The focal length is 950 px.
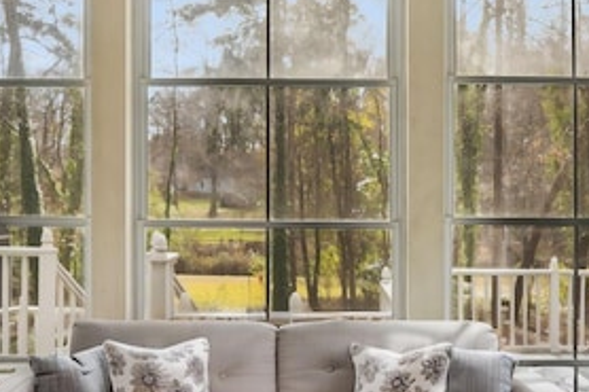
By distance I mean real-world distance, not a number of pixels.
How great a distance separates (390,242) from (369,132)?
487 mm

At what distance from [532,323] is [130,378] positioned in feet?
5.74

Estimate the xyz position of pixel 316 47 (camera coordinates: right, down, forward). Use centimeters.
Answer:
(10, -64, 413)

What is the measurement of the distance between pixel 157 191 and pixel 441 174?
4.03 ft

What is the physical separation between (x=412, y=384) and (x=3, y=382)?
4.87ft

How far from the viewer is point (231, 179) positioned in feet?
13.6

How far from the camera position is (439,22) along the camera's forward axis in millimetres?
4035

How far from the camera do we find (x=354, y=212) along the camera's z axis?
13.6 feet

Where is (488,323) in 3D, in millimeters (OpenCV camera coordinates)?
(840, 551, 4119)

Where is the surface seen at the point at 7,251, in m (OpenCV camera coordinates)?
(-1.25, 0.24, 4.15)

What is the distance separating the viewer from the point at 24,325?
4155mm

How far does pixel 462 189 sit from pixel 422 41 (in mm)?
661

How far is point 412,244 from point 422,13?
0.98 meters

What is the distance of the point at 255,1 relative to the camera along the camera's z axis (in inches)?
163

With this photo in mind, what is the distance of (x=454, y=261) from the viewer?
4.12 metres

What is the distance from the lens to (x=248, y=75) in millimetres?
4133

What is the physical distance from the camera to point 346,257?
13.6 ft

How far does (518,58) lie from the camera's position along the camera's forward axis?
4123mm
